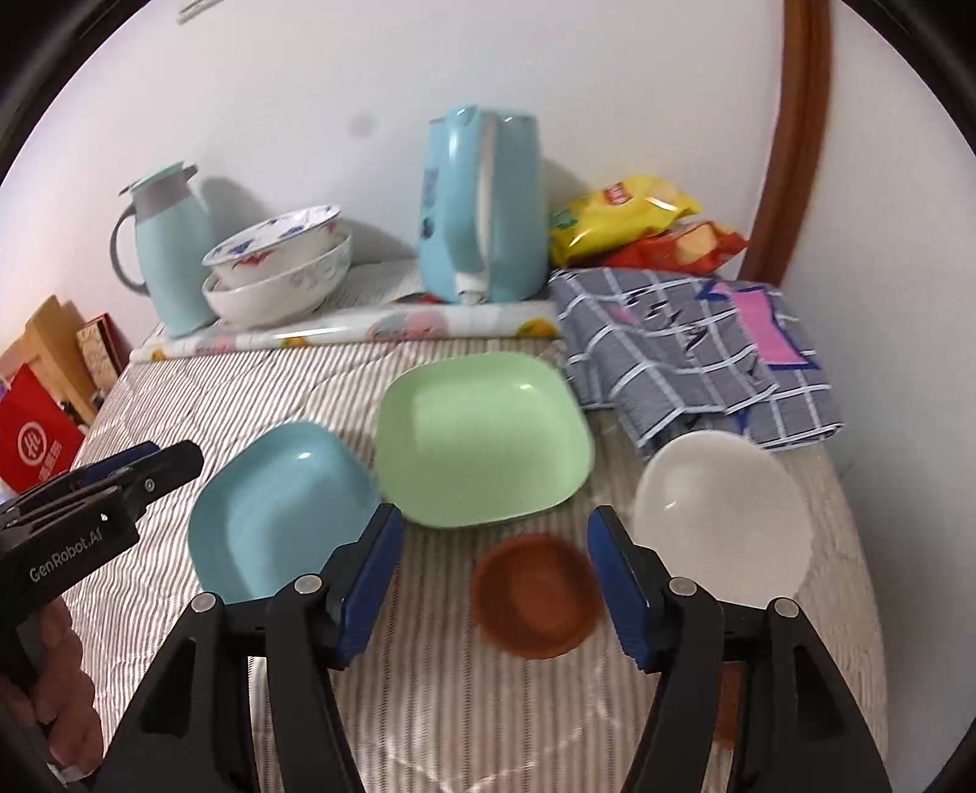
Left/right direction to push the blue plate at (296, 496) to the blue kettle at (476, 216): right.
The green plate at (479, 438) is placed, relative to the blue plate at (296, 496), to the right in this shot.
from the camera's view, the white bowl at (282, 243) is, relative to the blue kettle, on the left.
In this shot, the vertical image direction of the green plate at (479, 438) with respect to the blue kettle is down.
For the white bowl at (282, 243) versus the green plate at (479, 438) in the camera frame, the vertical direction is up.
